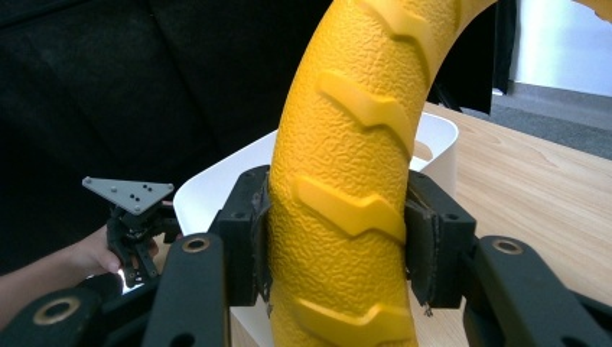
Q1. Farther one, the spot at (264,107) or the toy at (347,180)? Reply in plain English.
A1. Of the spot at (264,107) and the toy at (347,180), the one with the larger depth is the spot at (264,107).

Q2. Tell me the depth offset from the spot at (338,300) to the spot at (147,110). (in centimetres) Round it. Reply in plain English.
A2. The camera's distance to the spot at (147,110) is greater than its distance to the spot at (338,300) by 112 centimetres.

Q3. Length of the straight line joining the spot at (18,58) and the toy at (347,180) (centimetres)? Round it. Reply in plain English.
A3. Measured point to point, the spot at (18,58) and the toy at (347,180) are 131 centimetres apart.

